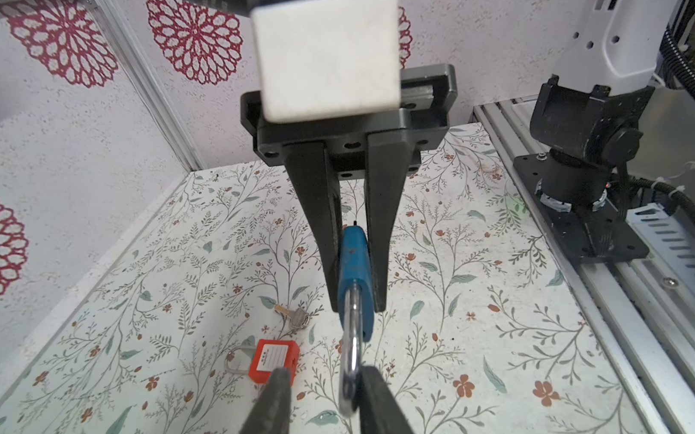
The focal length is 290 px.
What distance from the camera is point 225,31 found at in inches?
23.52

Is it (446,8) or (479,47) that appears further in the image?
(479,47)

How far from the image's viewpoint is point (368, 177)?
0.421ft

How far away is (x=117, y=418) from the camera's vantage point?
0.308m

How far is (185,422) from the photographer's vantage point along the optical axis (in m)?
0.292

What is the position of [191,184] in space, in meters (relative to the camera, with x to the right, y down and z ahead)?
(-0.389, -0.075, 0.688)

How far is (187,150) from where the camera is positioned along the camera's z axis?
76.1 centimetres

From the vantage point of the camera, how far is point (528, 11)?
549mm

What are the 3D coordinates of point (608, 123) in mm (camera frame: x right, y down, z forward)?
(256, -86, 307)

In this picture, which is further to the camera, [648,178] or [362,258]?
[648,178]

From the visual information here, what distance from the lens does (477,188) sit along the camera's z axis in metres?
0.466

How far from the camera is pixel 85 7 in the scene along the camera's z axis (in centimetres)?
54.8

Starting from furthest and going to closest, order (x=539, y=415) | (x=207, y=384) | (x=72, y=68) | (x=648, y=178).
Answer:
1. (x=72, y=68)
2. (x=648, y=178)
3. (x=207, y=384)
4. (x=539, y=415)

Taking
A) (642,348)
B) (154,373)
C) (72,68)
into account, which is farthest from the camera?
(72,68)

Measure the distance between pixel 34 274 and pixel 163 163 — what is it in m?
0.355

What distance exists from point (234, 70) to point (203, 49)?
73 mm

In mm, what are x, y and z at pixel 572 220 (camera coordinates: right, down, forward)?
(271, 4, 373)

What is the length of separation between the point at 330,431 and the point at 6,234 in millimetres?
559

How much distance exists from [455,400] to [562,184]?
10.77 inches

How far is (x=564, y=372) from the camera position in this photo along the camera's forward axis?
26.9 centimetres

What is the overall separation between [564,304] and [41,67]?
84.5 centimetres

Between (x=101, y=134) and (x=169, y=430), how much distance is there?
56.7cm
